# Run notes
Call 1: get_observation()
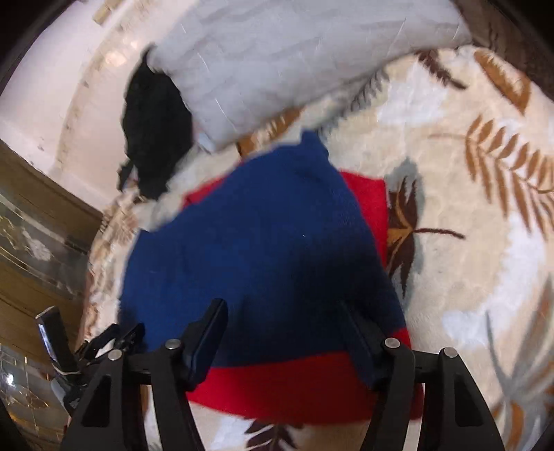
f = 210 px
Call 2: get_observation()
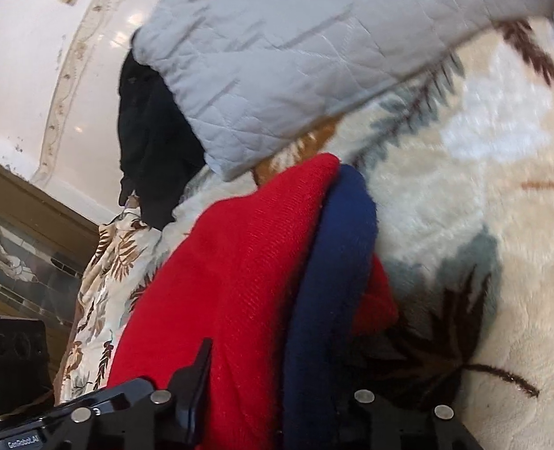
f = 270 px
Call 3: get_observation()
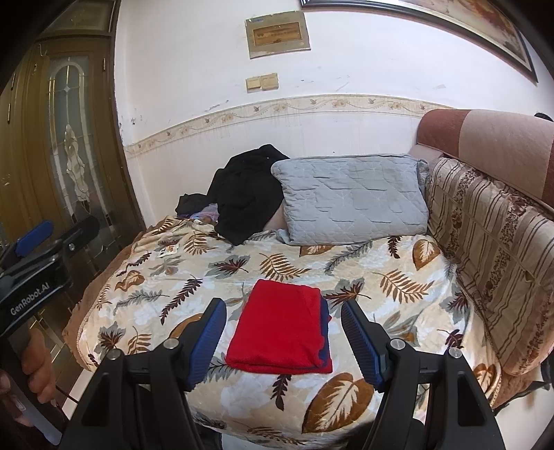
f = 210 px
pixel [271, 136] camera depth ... 1019mm.
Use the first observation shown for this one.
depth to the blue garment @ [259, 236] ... 179mm.
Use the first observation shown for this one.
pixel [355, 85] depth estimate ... 221mm.
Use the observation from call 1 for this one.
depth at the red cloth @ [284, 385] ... 105mm.
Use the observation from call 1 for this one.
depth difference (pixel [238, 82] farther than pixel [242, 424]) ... 101mm.
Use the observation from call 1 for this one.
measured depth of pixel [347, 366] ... 97mm.
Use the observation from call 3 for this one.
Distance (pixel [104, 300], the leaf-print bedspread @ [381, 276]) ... 941mm.
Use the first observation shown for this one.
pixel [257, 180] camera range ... 219mm.
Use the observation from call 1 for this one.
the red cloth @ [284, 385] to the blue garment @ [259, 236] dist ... 117mm.
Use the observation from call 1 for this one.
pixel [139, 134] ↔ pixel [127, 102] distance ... 260mm.
